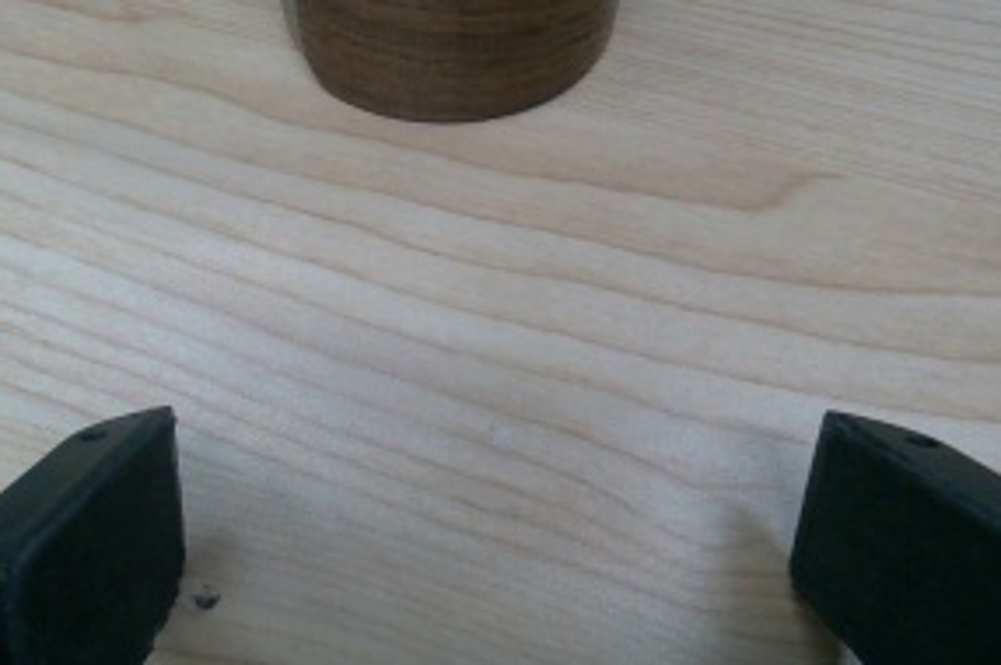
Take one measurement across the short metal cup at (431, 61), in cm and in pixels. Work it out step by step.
True size ≈ 5.4 cm
Edges: (306, 61), (596, 61)
Size in pixels = 596 − 306 = 290 px
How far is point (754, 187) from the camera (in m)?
0.13
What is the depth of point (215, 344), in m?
0.12
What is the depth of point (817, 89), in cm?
14.3
